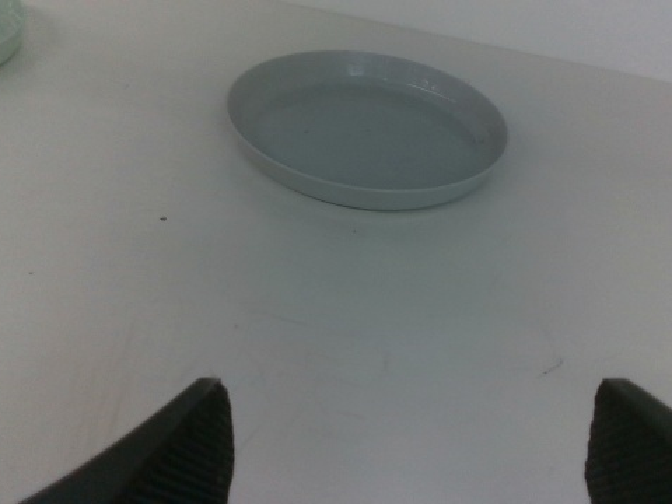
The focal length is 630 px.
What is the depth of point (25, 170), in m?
0.354
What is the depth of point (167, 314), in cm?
28.4
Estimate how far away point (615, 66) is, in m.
0.582
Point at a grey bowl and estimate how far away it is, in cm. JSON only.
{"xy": [371, 132], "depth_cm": 43.4}
